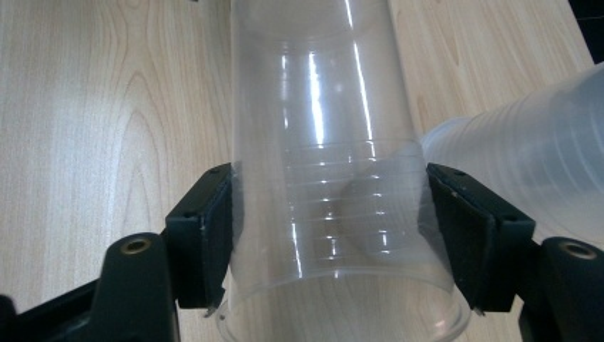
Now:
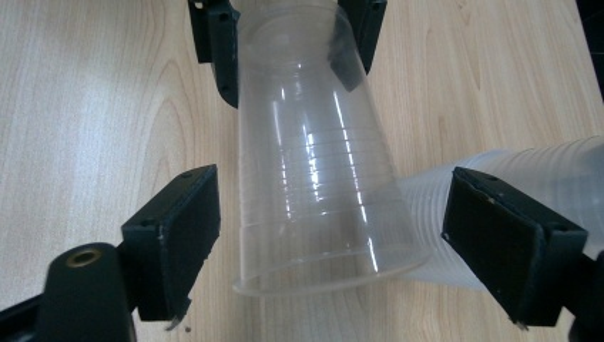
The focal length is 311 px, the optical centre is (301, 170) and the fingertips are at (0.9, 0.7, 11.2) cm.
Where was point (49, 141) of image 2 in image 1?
[21, 163]
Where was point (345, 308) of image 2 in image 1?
[335, 299]
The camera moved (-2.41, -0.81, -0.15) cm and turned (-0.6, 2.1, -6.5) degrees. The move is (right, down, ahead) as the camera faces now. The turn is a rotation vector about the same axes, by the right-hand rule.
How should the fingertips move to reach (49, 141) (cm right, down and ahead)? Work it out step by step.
Same point in image 1: (21, 163)
Lens distortion: small
With the camera's turn undone = (21, 163) rotated by (0.6, -2.1, 6.5) degrees = (2, 126)
Parallax in x = 2 - 49 = -47 px
Pixels from centre = 2 - 301 = -299 px
Depth = (focal length * move right - pixels from centre * move ahead) / parallax = (311 * (-2.41) - (-299) * (-0.15)) / (-47) = (-749.51 - 44.85) / (-47) = -794.36 / (-47) = 16.9 cm
Right of the camera ≈ -13.9 cm
Down from the camera ≈ -1.6 cm
From the fingertips = (right, down, depth) - fingertips = (-13.9, -1.6, 16.9) - (0.9, 0.7, 11.2) = (-14.8, -2.3, 5.7) cm
Would closing now pinch that exact spot? no
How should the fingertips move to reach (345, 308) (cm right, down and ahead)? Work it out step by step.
Same point in image 1: (335, 299)
Lens distortion: small
With the camera's turn undone = (335, 299) rotated by (0.6, -2.1, 6.5) degrees = (309, 297)
Parallax in x = 309 - 345 = -36 px
Pixels from centre = 309 - 301 = 8 px
Depth = (focal length * move right - pixels from centre * move ahead) / parallax = (311 * (-2.41) - 8 * (-0.15)) / (-36) = (-749.51 - (-1.2)) / (-36) = -748.31 / (-36) = 20.8 cm
Right of the camera = (x - centre x) * depth / focal length = (345 - 301) * 20.8 / 311 = 2.9 cm
Down from the camera = (y - centre y) * depth / focal length = (308 - 170) * 20.8 / 311 = 9.2 cm
From the fingertips = (right, down, depth) - fingertips = (2.9, 9.2, 20.8) - (0.9, 0.7, 11.2) = (2.0, 8.5, 9.6) cm
Would closing now pinch that exact spot? no
